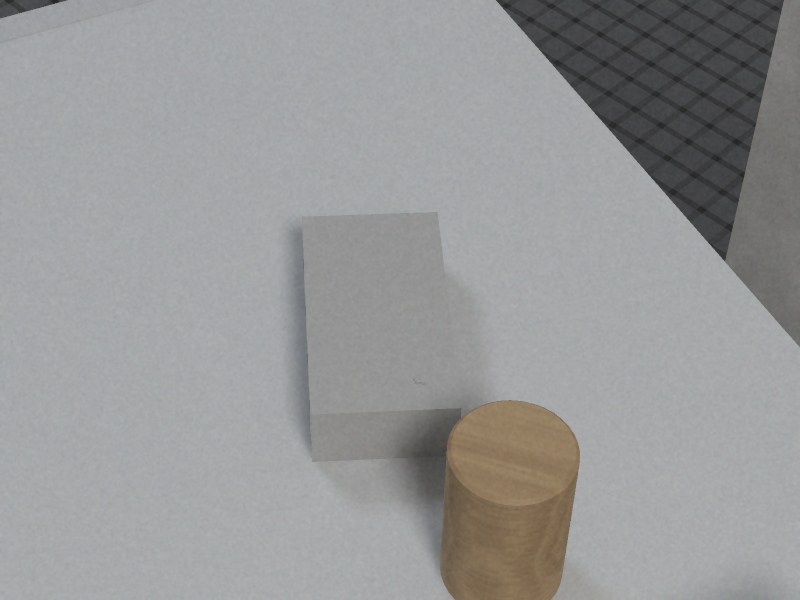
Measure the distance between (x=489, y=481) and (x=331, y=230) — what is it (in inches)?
3.67

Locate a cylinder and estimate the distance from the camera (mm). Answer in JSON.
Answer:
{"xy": [507, 502], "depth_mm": 295}

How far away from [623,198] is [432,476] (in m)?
0.096

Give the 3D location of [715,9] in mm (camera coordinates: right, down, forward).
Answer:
(444, -409, 2379)

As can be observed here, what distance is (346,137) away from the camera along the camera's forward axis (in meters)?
0.417

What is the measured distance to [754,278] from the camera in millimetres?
1069

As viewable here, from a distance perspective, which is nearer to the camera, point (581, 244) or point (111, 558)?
point (111, 558)

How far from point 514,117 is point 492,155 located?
1.5cm

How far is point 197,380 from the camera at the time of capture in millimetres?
362

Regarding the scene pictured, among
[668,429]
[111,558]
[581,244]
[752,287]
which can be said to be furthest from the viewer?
[752,287]

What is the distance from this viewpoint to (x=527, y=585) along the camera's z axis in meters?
0.315

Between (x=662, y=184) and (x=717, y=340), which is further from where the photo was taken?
(x=662, y=184)

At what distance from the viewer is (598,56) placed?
90.65 inches

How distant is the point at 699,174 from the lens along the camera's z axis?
2.144 meters

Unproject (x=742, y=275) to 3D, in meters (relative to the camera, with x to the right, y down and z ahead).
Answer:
(0.218, -0.016, 1.076)

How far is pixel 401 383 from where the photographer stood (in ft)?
1.123

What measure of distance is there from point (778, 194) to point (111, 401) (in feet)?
2.367

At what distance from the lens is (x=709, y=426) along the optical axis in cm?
35.6
